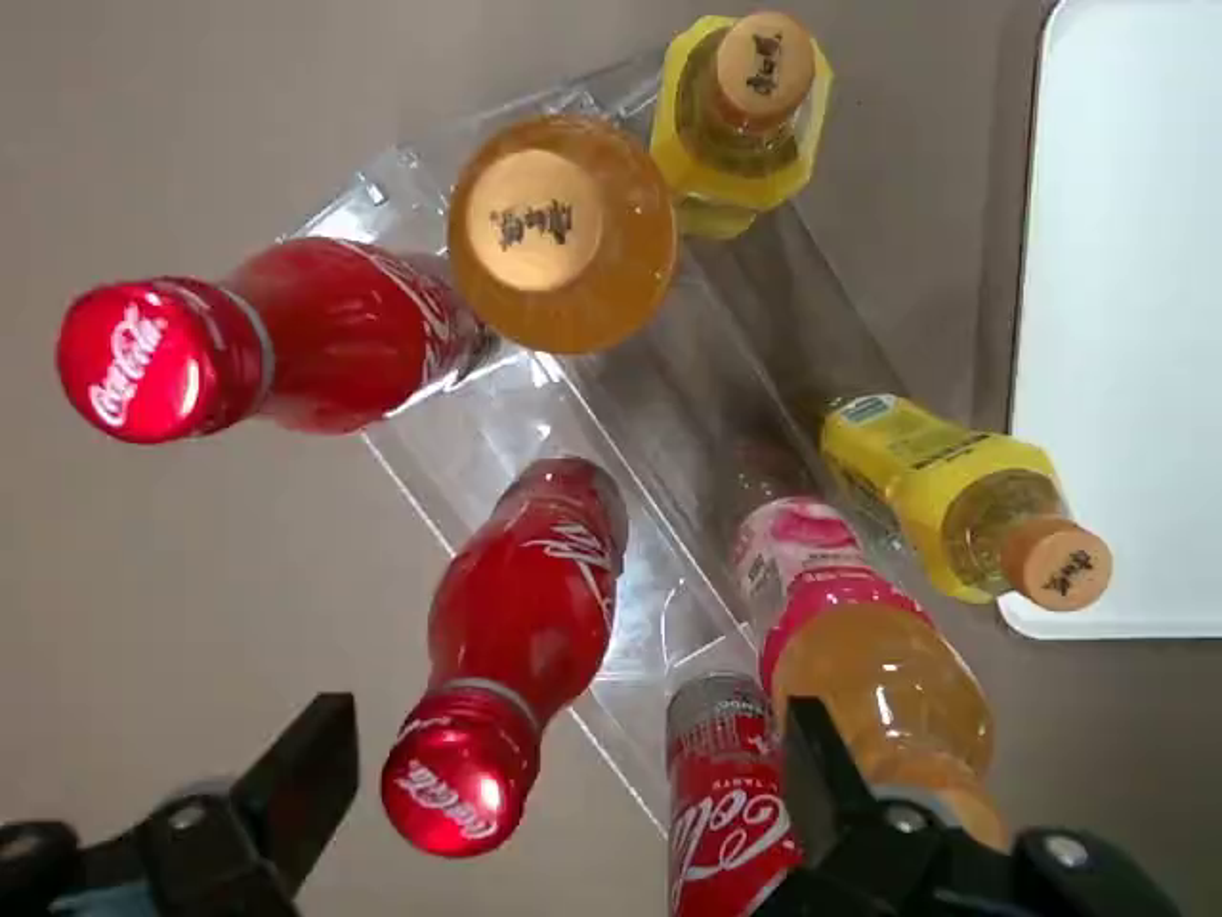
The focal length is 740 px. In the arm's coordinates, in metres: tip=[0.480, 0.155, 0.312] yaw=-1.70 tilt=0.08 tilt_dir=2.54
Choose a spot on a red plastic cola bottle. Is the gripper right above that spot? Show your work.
Red plastic cola bottle: pixel (518, 619)
Going straight down, the gripper lands at: (588, 645)
Error right in the picture ≈ -0.016 m
Error up in the picture ≈ 0.010 m
Picture right, in the arm's axes = (cos(yaw), sin(yaw)) = (cos(-1.70), sin(-1.70)) = (-0.129, -0.992)
Picture up, in the arm's axes = (-sin(yaw), cos(yaw)) = (0.992, -0.129)
Move = error right × picture right + error up × picture up = -0.016 × (-0.129, -0.992) + 0.010 × (0.992, -0.129) = (0.012, 0.015) m
Goal = tip + move = (0.480, 0.155) + (0.012, 0.015) = (0.492, 0.170) m
Length of the move = √(0.012² + 0.015²) = 0.019 m
Lined up (within 0.02 m)? 0.019 < 0.02, so yes
